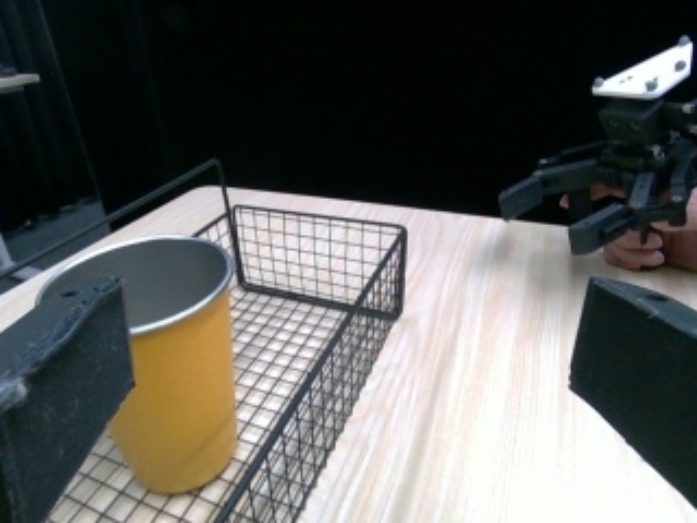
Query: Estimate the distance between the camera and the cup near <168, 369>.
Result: 186 mm
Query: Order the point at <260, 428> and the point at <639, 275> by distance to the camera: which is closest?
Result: the point at <260, 428>
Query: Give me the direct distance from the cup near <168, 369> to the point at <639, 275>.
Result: 399 mm
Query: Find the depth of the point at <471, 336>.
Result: 353 mm
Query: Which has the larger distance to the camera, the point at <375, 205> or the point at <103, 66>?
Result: the point at <103, 66>
